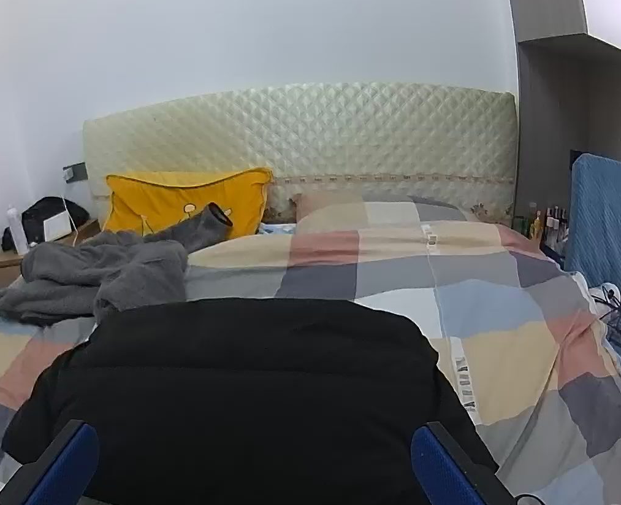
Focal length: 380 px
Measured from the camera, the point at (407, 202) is 1206 millimeters away.
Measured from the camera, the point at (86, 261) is 908 millimeters away.
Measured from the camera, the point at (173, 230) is 1158 millimeters away.
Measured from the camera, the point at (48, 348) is 646 millimeters away.
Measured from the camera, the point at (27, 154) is 1443 millimeters away.
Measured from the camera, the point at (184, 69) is 1316 millimeters away.
